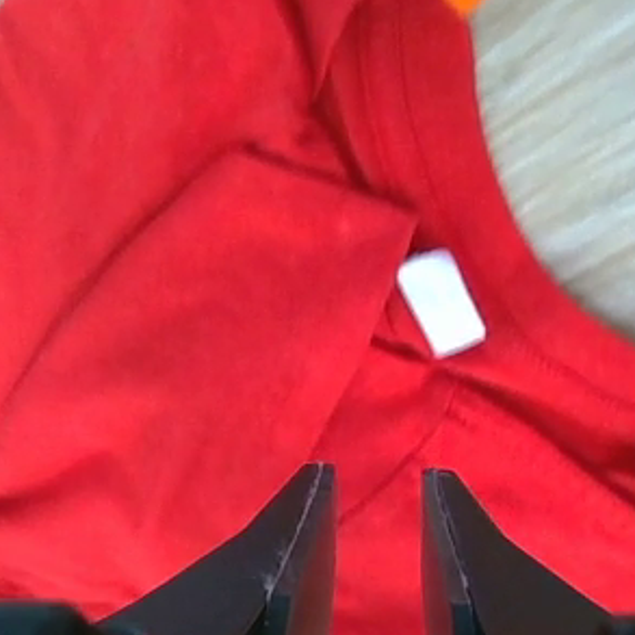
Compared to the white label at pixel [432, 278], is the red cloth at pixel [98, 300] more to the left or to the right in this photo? left
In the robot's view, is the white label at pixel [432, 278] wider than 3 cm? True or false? false
